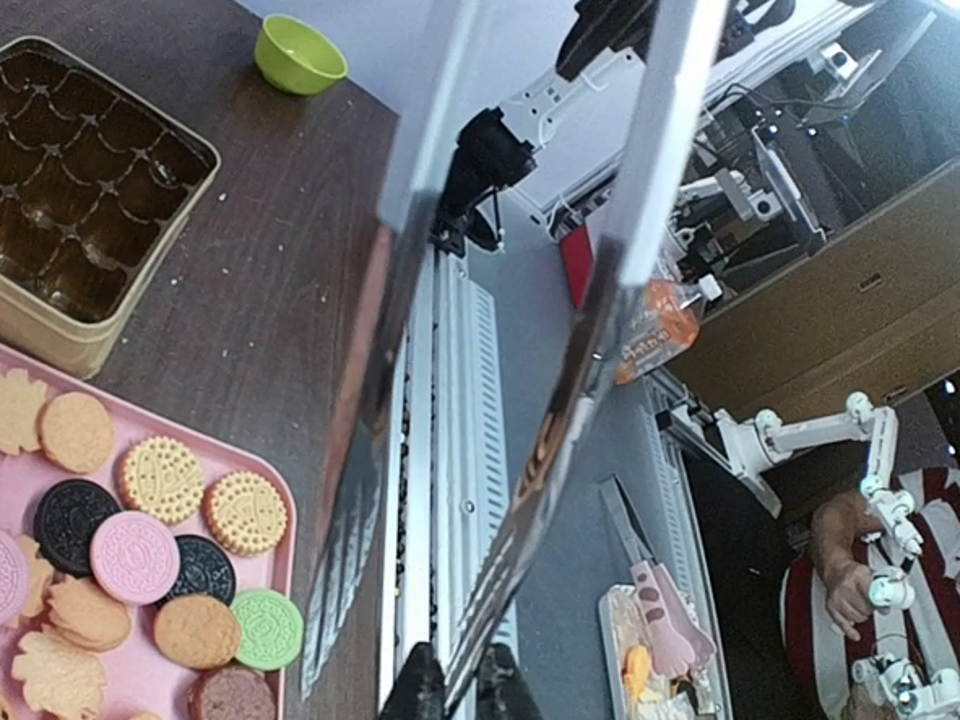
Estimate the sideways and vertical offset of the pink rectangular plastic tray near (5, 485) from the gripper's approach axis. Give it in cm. In the gripper's own frame, pointing the fingers straight at the pink rectangular plastic tray near (5, 485) calls for a shift of 21.3 cm to the left and 3.7 cm down.
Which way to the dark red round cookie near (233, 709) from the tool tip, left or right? For the dark red round cookie near (233, 709), it's left.
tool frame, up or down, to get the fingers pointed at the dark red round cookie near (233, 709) In the gripper frame, pointing straight at the dark red round cookie near (233, 709) requires the gripper to move down.
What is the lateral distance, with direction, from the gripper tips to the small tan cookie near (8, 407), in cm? Approximately 21.4 cm to the left.
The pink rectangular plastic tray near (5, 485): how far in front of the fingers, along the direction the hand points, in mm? Still 93 mm.
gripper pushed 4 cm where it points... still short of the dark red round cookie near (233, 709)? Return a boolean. True
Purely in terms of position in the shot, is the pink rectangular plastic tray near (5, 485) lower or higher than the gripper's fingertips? In the shot, the pink rectangular plastic tray near (5, 485) appears higher than the gripper's fingertips.
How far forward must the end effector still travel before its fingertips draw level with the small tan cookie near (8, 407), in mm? The small tan cookie near (8, 407): 114 mm.
